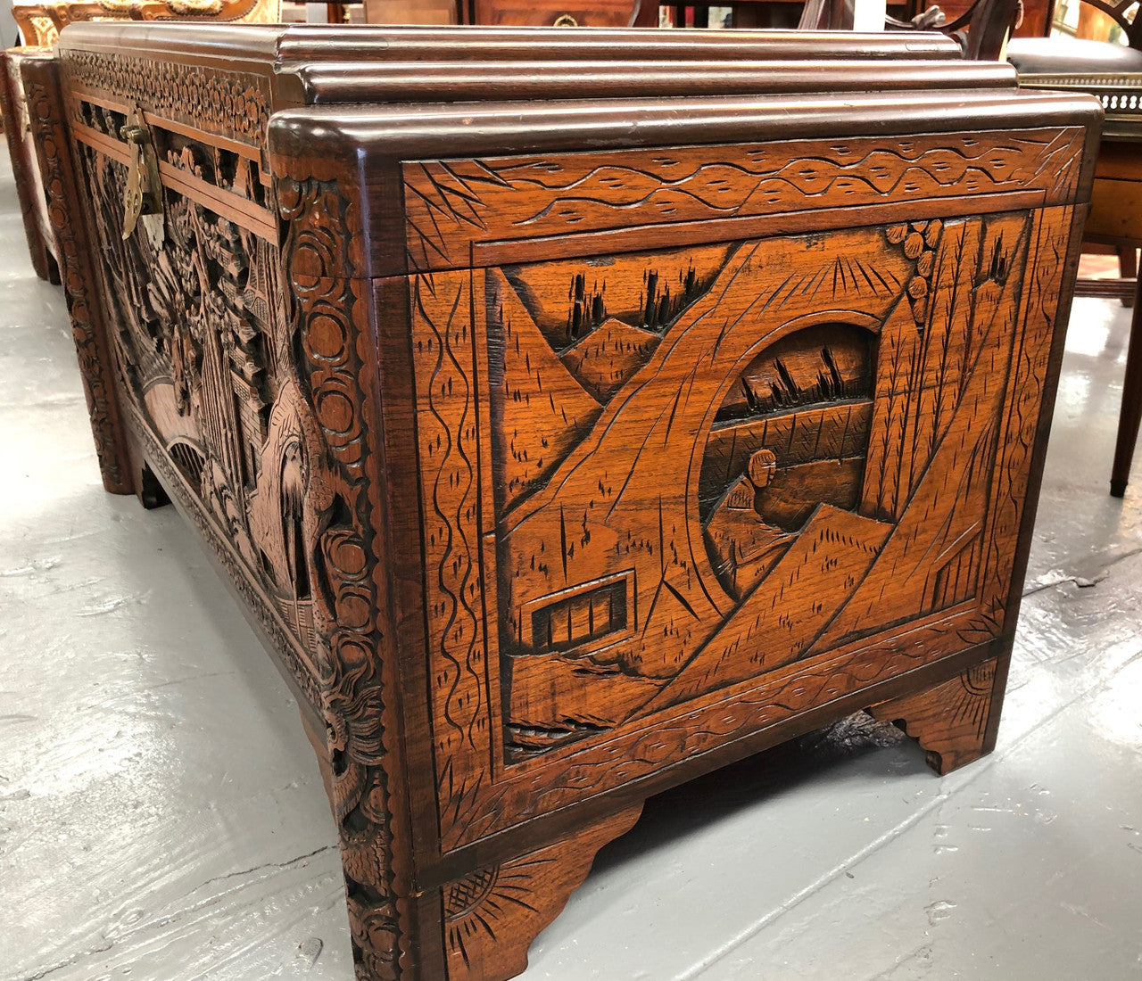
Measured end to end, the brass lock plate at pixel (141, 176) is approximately 0.14 metres.
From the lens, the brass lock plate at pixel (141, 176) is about 1.67 metres away.
